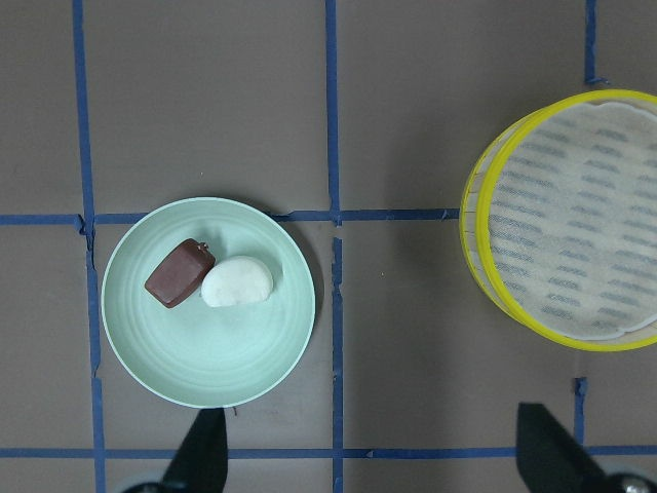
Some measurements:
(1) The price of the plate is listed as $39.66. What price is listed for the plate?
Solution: The plate is listed at $39.66.
(2) Can you estimate how long the white bun located at (237,281) is (inches)?
Solution: 2.5
(3) Checking: how far is the object located at (180,274) from the white bun located at (237,281) (inches)?
Solution: 2.0
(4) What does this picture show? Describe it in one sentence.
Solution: A pale green plate holding a brown item and a white item sits on a grey surface marked with blue tape lines, with a yellow-rimmed container to the right and dark gripper fingers at the bottom edge.
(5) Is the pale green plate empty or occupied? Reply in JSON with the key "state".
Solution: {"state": "occupied"}
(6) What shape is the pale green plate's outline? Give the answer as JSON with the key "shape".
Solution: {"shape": "round"}
